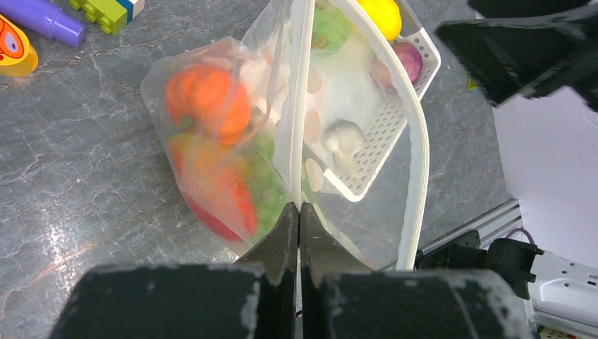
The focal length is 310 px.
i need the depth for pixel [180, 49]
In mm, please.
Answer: 357 mm
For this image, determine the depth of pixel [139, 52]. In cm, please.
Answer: 33 cm
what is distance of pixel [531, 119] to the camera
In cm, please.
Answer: 69 cm
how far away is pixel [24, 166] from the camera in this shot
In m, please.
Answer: 0.28 m
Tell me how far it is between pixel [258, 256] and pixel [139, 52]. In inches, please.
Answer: 13 in
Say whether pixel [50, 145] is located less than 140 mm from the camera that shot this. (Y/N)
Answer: N
